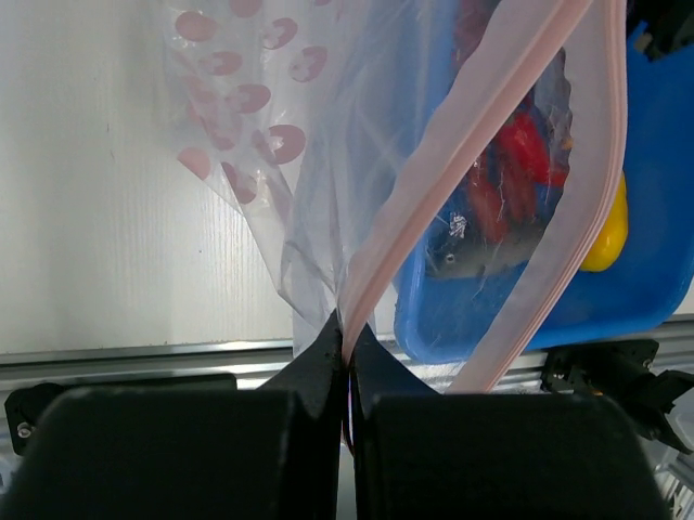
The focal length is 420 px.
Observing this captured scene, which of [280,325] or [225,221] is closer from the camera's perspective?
[225,221]

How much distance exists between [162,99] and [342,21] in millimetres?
151

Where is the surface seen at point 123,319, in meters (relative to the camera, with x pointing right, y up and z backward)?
(-0.203, -0.057, -0.380)

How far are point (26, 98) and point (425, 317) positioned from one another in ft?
1.099

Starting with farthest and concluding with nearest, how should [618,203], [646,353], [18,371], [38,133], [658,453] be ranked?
[658,453] > [646,353] > [618,203] > [18,371] > [38,133]

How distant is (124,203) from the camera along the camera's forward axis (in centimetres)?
34.6

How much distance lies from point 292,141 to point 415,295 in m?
0.162

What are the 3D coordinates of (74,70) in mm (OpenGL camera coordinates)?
(-197, 132, -303)

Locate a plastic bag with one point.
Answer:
[315, 163]

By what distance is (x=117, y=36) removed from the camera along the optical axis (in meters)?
0.304

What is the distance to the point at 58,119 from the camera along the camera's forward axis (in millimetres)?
311

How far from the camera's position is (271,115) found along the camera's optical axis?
345mm

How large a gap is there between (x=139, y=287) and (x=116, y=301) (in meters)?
0.023

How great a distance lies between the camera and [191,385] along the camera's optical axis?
0.419 metres

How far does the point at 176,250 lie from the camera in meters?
0.372

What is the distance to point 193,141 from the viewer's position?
34.2 centimetres

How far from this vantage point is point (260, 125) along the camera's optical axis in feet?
1.136
